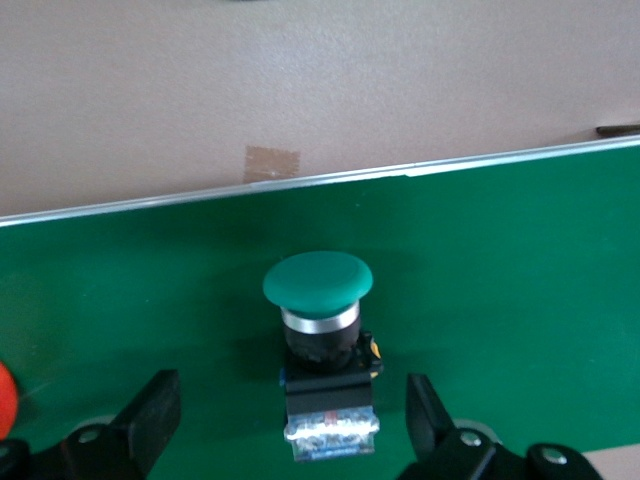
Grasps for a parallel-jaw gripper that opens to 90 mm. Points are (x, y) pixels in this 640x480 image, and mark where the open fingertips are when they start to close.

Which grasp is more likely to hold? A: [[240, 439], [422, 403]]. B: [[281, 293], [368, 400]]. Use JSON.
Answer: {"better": "A", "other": "too_narrow"}

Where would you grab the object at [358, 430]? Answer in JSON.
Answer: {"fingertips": [[251, 360], [401, 338]]}

